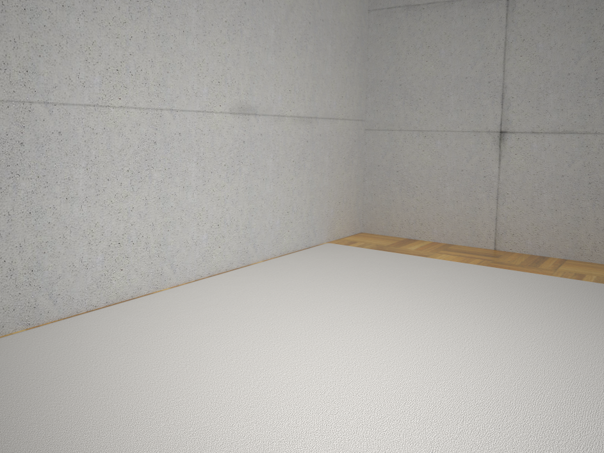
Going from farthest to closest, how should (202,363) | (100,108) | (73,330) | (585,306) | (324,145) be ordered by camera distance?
(324,145) → (585,306) → (100,108) → (73,330) → (202,363)

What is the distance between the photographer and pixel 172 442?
6.55 feet

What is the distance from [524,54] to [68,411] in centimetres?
449

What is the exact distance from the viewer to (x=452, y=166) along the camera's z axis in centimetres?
540

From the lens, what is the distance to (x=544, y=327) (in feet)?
10.5

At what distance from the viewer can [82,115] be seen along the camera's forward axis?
314cm

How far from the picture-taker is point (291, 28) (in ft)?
15.2

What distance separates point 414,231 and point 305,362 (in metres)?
3.29

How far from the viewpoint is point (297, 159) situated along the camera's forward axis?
4.92 m

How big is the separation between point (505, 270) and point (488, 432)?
2623 mm

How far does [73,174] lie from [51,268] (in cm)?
52

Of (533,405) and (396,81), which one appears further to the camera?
(396,81)

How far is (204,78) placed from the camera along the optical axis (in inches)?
153

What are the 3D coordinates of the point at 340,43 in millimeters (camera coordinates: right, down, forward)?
(367, -1749, 5296)

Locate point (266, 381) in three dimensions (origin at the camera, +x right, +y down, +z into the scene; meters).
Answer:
(-0.15, 0.66, 2.47)

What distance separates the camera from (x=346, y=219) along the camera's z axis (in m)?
5.76

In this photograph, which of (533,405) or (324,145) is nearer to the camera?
(533,405)

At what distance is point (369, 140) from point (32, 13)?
3.68 metres

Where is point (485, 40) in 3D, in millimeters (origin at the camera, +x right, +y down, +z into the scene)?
(1680, -1701, 5053)

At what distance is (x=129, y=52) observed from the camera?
3.34 metres

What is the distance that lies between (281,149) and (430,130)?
1641mm

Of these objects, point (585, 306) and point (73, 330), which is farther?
point (585, 306)

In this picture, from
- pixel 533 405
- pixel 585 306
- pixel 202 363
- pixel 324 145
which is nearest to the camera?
pixel 533 405
